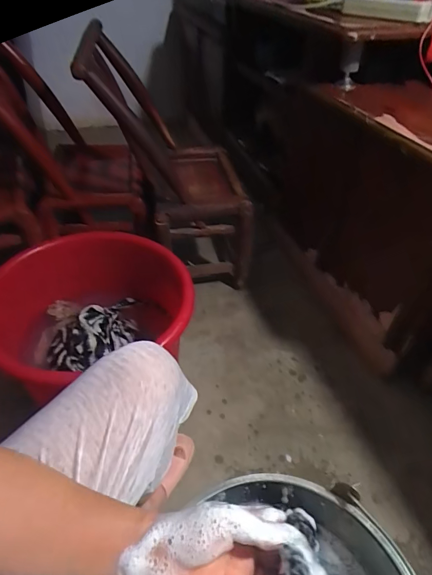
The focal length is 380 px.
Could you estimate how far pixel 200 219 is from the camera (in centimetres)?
97.5

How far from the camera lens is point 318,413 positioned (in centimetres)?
90.7

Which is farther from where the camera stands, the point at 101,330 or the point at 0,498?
the point at 101,330

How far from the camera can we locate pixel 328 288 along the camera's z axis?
1.015m

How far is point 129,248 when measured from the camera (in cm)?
77.6

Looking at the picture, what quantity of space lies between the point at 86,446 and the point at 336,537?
0.362 metres

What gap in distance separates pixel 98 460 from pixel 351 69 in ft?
3.096

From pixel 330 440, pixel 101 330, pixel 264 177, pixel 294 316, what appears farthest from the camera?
pixel 264 177

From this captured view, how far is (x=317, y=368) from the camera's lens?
3.288ft

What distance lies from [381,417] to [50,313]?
2.565 feet

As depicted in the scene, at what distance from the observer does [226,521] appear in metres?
0.327

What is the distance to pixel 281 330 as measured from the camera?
114.9 cm

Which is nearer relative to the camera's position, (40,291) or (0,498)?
(0,498)

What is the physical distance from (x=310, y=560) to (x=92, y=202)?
86.7 centimetres

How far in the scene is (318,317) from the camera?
1088 millimetres

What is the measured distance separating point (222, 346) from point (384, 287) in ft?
1.412

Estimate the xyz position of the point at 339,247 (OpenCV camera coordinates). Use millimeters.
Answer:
(318, -102, 987)

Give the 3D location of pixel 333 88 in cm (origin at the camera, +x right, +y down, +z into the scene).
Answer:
(27.7, -46.9, 90.4)

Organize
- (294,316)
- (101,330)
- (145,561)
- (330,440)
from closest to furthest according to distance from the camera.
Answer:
(145,561) → (101,330) → (330,440) → (294,316)

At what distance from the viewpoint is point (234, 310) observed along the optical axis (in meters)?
1.147

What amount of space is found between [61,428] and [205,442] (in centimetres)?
49.0

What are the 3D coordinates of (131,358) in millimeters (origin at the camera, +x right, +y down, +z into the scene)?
(-96, 80, 434)

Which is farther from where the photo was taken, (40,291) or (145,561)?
(40,291)
